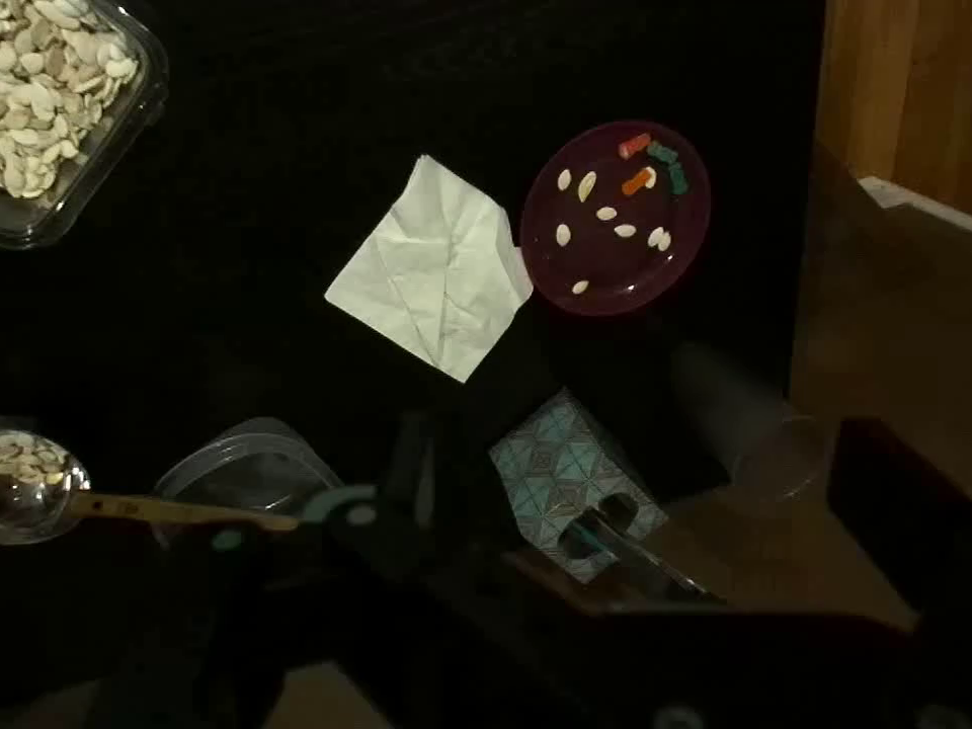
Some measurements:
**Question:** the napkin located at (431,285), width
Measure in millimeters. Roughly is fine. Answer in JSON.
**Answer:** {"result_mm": 160}

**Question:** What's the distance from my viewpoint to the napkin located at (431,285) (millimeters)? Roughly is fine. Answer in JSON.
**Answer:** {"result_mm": 688}

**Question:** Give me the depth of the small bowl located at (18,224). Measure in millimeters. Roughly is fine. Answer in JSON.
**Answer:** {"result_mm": 527}

